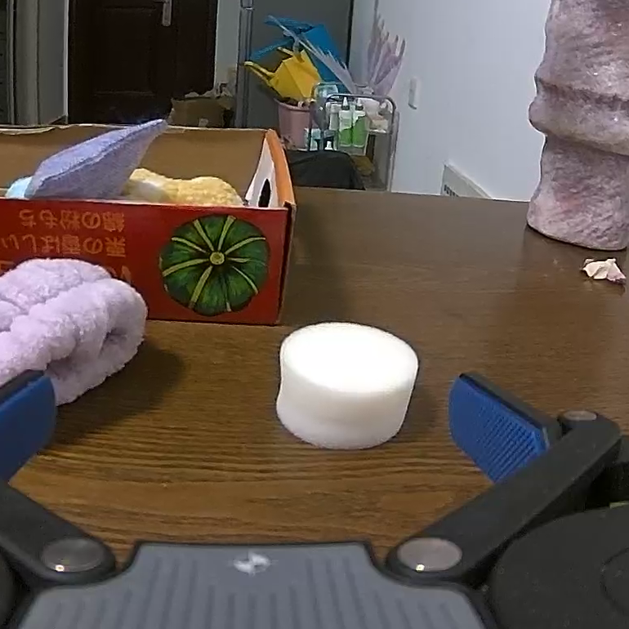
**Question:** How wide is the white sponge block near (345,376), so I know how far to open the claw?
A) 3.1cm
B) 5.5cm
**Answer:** B

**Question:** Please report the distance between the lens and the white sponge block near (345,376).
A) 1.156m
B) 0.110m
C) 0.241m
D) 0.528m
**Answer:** C

